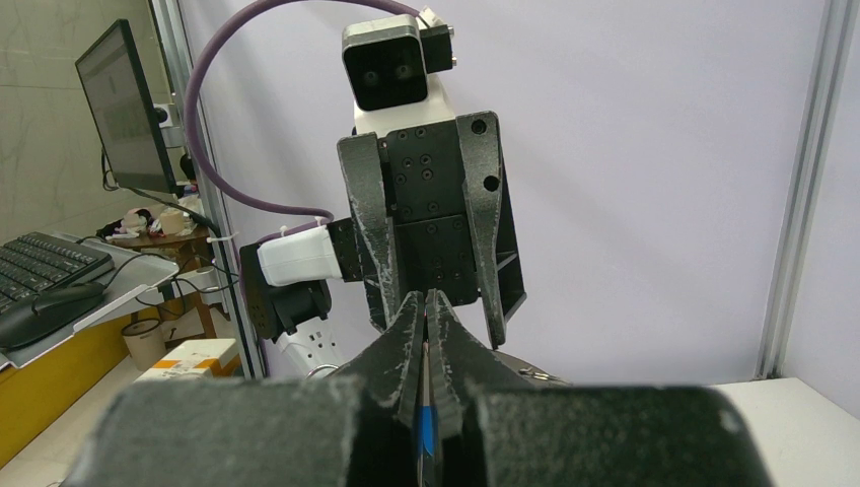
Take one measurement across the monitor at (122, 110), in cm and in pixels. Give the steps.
True span ~ 22.0 cm
Edges: (100, 37), (146, 189)
Span in the image = sqrt((146 - 100)**2 + (189 - 37)**2) = 159 px
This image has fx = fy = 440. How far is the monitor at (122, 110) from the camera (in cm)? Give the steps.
Distance from the camera = focal length * true span / span in the image = 440 * 22.0 / 159 = 60.9 cm
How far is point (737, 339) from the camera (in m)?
0.863
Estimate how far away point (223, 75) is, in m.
0.682
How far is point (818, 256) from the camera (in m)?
0.758
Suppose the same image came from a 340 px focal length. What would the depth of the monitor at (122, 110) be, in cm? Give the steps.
Distance from the camera = focal length * true span / span in the image = 340 * 22.0 / 159 = 47.0 cm
